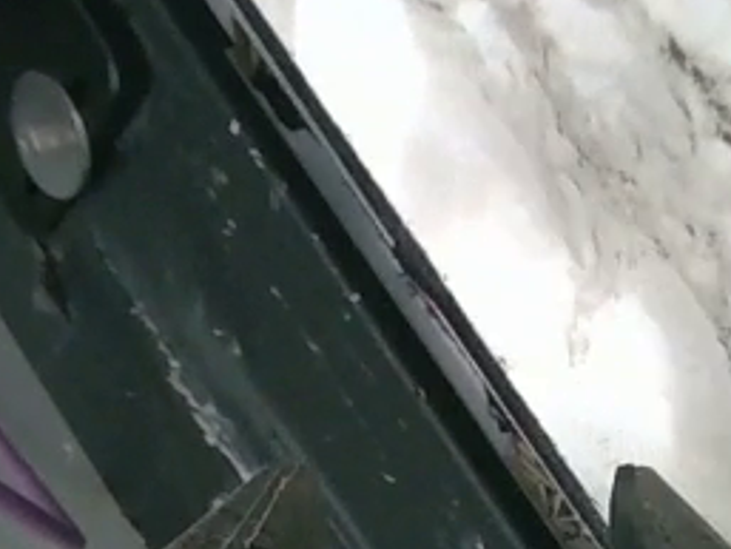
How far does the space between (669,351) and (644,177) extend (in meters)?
0.029

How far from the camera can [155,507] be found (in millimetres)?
302

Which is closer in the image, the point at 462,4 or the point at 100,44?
the point at 462,4

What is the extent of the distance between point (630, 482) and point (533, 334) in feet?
0.229

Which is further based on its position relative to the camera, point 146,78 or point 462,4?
point 146,78

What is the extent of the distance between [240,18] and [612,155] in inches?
3.70

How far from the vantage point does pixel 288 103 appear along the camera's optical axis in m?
0.234

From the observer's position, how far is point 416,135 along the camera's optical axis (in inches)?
8.14

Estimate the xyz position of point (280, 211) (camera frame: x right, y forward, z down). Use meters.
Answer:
(-0.017, 0.242, -0.013)

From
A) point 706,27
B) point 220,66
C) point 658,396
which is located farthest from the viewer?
point 220,66

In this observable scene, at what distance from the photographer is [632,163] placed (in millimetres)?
175

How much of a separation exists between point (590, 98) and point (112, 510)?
202 mm

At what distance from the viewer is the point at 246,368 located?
0.863ft

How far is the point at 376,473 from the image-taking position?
0.793 ft

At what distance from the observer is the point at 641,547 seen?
11.0cm

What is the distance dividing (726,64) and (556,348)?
60mm

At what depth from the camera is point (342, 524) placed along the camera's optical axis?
0.254 meters

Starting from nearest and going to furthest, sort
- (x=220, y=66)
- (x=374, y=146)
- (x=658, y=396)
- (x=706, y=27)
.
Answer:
(x=706, y=27), (x=658, y=396), (x=374, y=146), (x=220, y=66)

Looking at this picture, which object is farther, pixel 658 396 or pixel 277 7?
pixel 277 7

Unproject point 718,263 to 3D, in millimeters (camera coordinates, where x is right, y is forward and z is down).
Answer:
(55, 169, -2)

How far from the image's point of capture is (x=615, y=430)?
0.628 ft

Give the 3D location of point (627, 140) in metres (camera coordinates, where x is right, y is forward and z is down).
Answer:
(0.042, 0.175, -0.021)

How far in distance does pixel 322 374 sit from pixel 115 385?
7.8 cm
